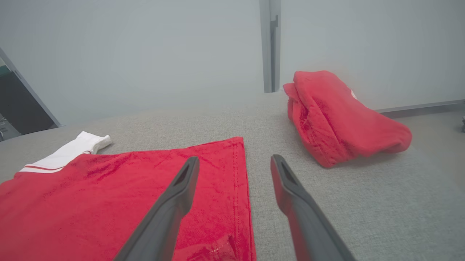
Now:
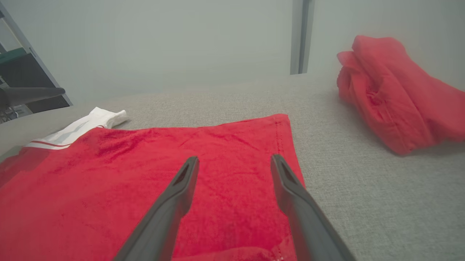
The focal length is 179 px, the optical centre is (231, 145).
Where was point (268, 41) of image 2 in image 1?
[242, 61]
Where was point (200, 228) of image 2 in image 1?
hidden
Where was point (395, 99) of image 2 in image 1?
[317, 126]
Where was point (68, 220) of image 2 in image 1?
[63, 234]
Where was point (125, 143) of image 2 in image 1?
[109, 165]
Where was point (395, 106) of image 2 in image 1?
[317, 131]
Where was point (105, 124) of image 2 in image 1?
[91, 149]
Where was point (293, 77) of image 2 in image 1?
[260, 98]
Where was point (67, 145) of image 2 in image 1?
[58, 169]
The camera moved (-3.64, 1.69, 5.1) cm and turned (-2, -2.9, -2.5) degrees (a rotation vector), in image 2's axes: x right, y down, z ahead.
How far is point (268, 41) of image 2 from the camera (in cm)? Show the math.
Match in image 1: (242, 61)
Lens distortion: small
Corrected for the turn = (242, 61) rotated by (2, 2.9, 2.5) degrees = (255, 54)
Parallax in x = 255 − 268 = -13 px
Pixels from centre = 255 − 231 = 24 px
Depth = (focal length × move right − pixels from centre × move ahead) ÷ parallax = (179 × (-3.64) − 24 × 5.1) ÷ (-13) = (-651.56 − 122.4) ÷ (-13) = -773.96 ÷ (-13) = 59.5 cm
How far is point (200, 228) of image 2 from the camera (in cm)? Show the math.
Match in image 1: hidden, so can't triangulate
Depth ≈ 14.4 cm
